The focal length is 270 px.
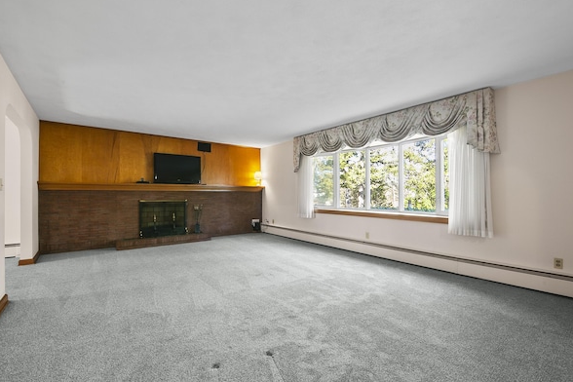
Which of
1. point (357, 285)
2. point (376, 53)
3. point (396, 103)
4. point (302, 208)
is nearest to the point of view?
point (376, 53)

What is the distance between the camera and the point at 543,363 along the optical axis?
175 centimetres

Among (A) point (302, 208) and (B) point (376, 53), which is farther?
(A) point (302, 208)

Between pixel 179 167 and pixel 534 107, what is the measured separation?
647 cm

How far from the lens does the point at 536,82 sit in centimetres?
314

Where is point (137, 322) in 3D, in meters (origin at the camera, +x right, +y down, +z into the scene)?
(-1.30, 1.15, 2.40)

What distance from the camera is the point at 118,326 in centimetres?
231

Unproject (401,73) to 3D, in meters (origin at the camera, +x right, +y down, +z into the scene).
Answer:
(1.29, -1.32, 3.03)

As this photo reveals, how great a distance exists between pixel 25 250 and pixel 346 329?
17.0 feet

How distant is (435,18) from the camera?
206 centimetres

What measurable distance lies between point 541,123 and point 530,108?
8.6 inches

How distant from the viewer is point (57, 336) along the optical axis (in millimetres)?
2172

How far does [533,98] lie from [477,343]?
9.63ft

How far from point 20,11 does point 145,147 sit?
4291 mm

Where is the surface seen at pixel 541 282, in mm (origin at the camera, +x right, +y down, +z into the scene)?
(2942, 1051, 3040)

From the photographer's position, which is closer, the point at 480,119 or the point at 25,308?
the point at 25,308

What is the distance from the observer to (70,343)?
81.2 inches

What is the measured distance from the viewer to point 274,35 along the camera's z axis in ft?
7.73

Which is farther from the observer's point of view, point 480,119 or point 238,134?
point 238,134

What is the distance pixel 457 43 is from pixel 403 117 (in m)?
1.85

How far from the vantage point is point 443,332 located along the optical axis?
2155 millimetres

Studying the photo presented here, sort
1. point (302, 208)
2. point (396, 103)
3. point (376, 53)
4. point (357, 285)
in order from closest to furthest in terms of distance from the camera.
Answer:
point (376, 53) → point (357, 285) → point (396, 103) → point (302, 208)

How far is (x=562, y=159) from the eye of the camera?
295 centimetres
